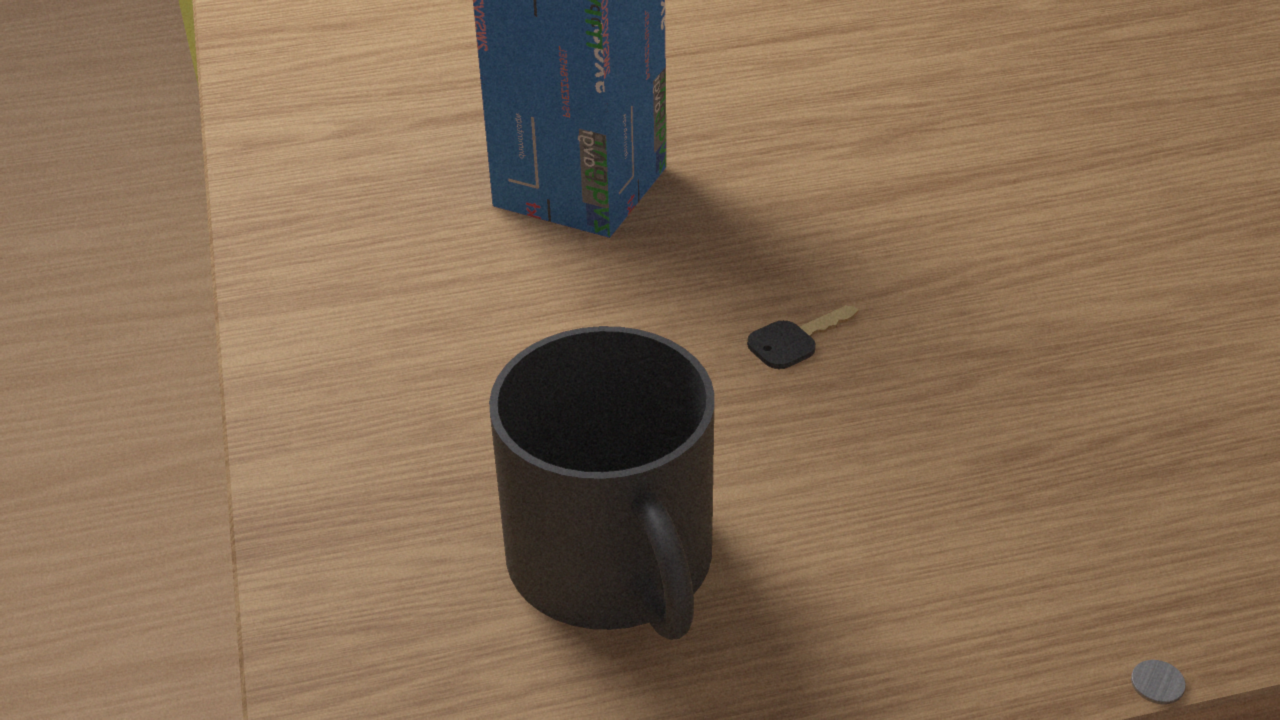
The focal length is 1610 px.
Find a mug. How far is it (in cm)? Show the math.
Location: (613, 516)
Edges: (598, 628), (603, 326)
Size in pixels = sqrt((603 - 598)^2 + (628 - 326)^2) = 302 px
Actual size ≈ 11.3 cm
Distance = focal length * actual size / size in pixels = 1610 * 11.3 / 302 = 60.2 cm
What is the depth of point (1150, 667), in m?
0.582
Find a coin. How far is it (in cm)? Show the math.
Location: (1158, 681)
Edges: (1132, 682), (1184, 682)
Size in pixels = 1184 - 1132 = 52 px
Actual size ≈ 1.9 cm
Distance = focal length * actual size / size in pixels = 1610 * 1.9 / 52 = 58.8 cm
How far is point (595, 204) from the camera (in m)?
0.777
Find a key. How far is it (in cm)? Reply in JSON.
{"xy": [793, 339], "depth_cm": 72.2}
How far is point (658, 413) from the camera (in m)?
0.629
